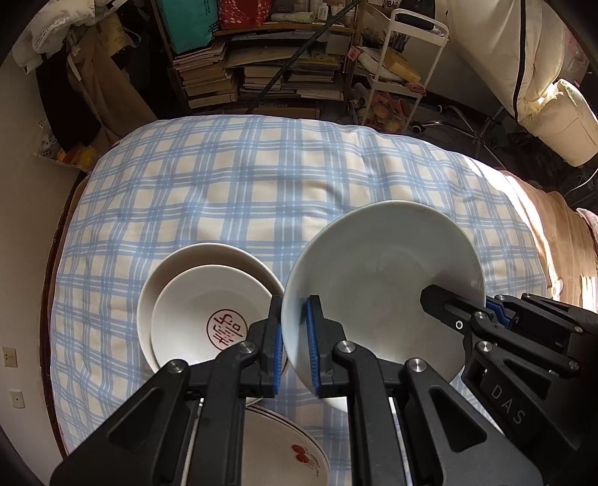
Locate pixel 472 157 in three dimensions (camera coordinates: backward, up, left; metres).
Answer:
(-0.853, 0.433, -0.890)

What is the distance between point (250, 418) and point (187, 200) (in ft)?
0.827

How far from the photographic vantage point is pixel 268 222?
251mm

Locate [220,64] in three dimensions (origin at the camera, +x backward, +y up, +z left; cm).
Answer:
(-62.7, 65.8, 27.7)

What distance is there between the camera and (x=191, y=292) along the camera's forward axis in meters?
0.178

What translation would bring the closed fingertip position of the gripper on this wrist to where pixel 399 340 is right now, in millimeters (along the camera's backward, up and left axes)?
(-6, -31, -71)

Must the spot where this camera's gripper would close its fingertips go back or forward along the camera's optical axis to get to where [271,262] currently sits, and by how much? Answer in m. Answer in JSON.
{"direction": "forward", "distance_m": 0.103}

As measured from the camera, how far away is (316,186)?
10.52 inches

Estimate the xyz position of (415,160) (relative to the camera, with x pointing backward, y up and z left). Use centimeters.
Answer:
(-29.6, 12.3, -17.8)

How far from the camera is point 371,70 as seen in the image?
552 mm

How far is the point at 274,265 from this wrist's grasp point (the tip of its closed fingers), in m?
0.105

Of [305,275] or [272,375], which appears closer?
[272,375]

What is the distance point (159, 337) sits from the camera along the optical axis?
0.158m

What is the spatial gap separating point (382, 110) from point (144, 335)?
3.240 feet

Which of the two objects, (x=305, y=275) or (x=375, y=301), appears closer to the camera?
(x=305, y=275)

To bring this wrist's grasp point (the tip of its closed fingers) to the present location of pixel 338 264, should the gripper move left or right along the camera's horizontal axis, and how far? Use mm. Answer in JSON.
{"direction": "right", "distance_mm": 24}

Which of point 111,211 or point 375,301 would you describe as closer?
point 375,301

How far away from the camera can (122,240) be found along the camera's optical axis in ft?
0.786

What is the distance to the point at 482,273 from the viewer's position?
0.098 meters

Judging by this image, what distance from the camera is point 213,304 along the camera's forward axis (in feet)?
0.629

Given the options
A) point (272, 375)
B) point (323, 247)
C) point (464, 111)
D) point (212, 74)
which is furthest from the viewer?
point (464, 111)

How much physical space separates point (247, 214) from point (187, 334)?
0.144m

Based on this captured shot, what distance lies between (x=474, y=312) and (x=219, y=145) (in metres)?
0.332

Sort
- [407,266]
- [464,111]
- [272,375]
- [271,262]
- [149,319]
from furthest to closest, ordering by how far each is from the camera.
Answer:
[464,111] > [271,262] > [149,319] > [407,266] > [272,375]

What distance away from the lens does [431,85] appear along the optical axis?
2.938ft

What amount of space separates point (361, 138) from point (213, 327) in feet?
1.043

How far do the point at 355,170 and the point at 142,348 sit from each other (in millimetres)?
306
